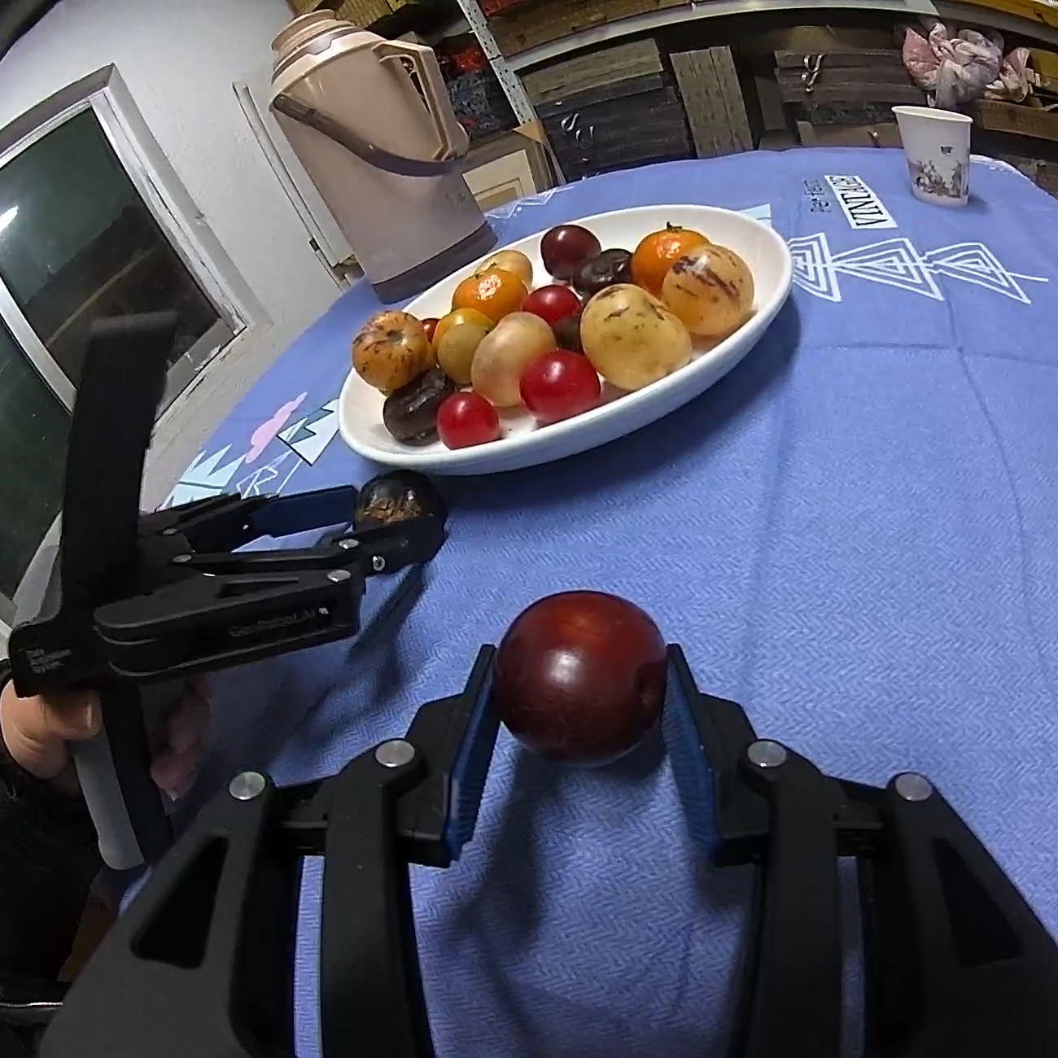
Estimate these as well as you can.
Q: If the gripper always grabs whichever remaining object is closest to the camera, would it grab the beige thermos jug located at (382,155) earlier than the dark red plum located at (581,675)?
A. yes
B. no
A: B. no
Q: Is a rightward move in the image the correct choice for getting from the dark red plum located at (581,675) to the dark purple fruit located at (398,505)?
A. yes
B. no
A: B. no
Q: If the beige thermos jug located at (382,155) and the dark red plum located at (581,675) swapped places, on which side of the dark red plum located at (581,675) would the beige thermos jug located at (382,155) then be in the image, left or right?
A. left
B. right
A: B. right
